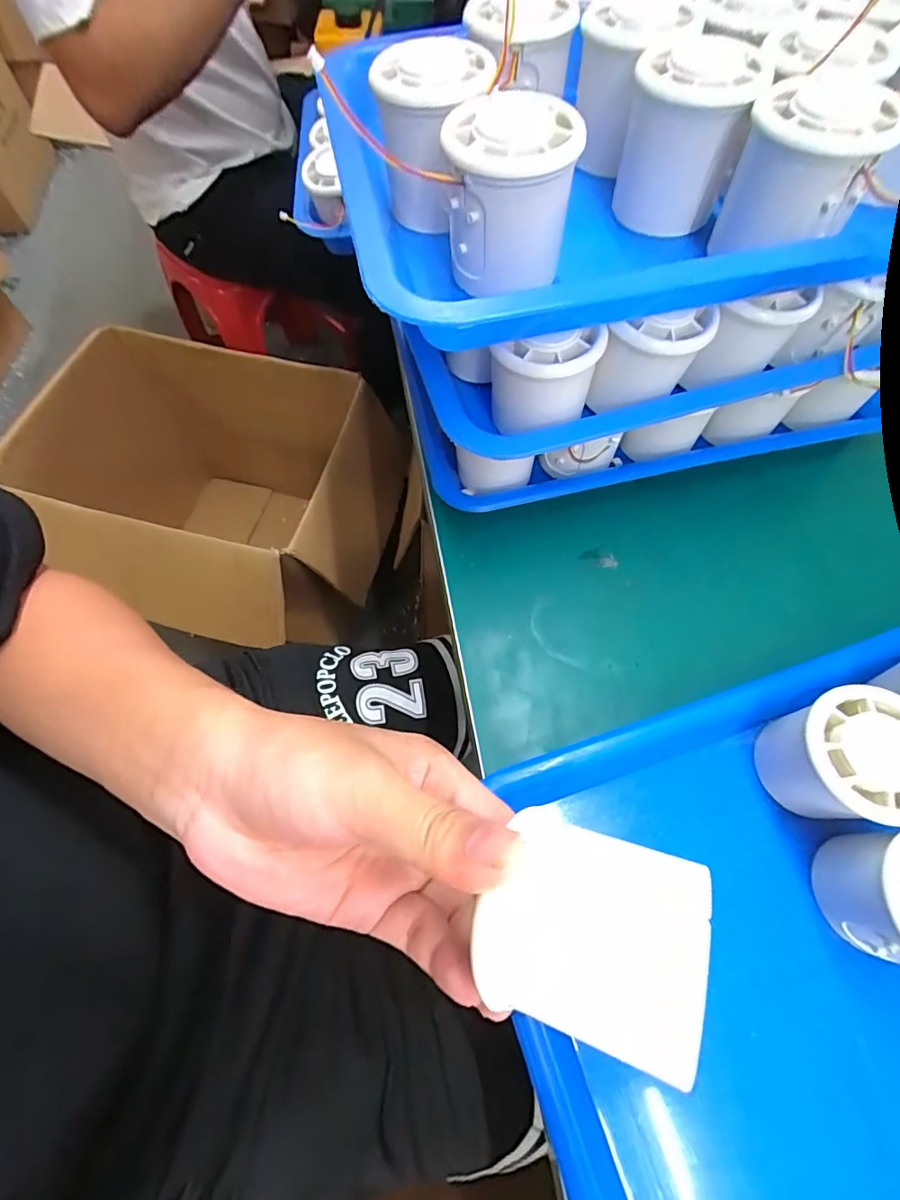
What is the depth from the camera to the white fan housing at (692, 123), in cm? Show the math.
Edge pixels: (726, 36), (637, 234)
Physical size across the view ≈ 10.8 cm
Size in pixels = √((726 - 637)² + (234 - 36)²) = 217 px
Focal length ≈ 500 px
Depth = focal length × physical size / size in pixels = 500 × 10.8 / 217 = 24.9 cm
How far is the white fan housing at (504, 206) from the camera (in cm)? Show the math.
Edge pixels: (512, 89), (512, 293)
Physical size across the view ≈ 9.2 cm
Size in pixels = 293 - 89 = 204 px
Depth = focal length × physical size / size in pixels = 500 × 9.2 / 204 = 22.5 cm
